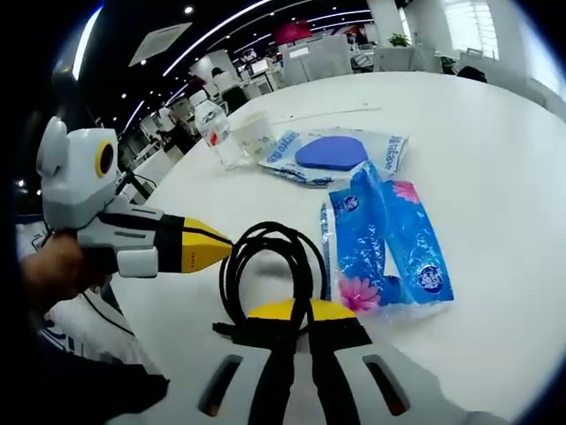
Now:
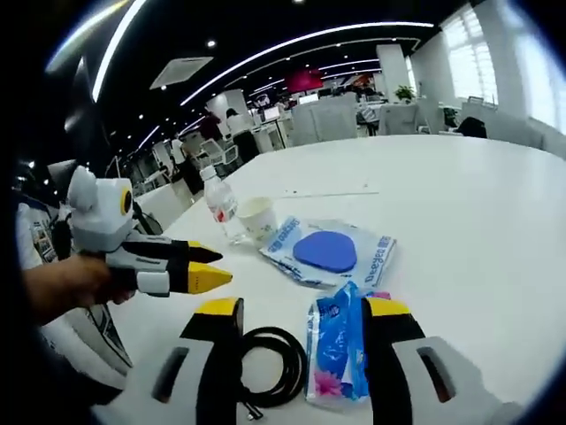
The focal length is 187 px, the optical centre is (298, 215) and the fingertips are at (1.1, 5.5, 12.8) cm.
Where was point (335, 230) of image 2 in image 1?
[339, 135]
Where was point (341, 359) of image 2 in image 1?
[372, 258]
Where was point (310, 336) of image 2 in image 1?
[326, 240]
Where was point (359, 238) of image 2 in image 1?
[367, 138]
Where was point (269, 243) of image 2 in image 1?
[268, 155]
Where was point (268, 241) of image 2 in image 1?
[267, 153]
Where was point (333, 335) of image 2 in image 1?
[355, 232]
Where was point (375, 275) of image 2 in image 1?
[392, 164]
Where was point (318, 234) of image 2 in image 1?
[321, 140]
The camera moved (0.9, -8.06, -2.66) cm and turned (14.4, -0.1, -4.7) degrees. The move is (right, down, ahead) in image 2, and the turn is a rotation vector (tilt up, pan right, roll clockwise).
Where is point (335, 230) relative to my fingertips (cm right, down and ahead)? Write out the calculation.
In image 1: (339, 135)
Lens distortion: too large to triangulate
Depth ≈ 33.8 cm
Right of the camera ≈ 6.9 cm
Down from the camera ≈ 2.8 cm
Offset = (right, down, depth) − fingertips = (6.9, 2.8, 33.8) − (1.1, 5.5, 12.8) = (5.8, -2.7, 21.0) cm
Between the fingers? no
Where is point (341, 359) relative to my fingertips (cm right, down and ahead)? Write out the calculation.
In image 1: (372, 258)
Lens distortion: too large to triangulate
Depth ≈ 14.3 cm
Right of the camera ≈ 4.4 cm
Down from the camera ≈ 14.4 cm
Offset = (right, down, depth) − fingertips = (4.4, 14.4, 14.3) − (1.1, 5.5, 12.8) = (3.3, 8.9, 1.5) cm
Between the fingers? no
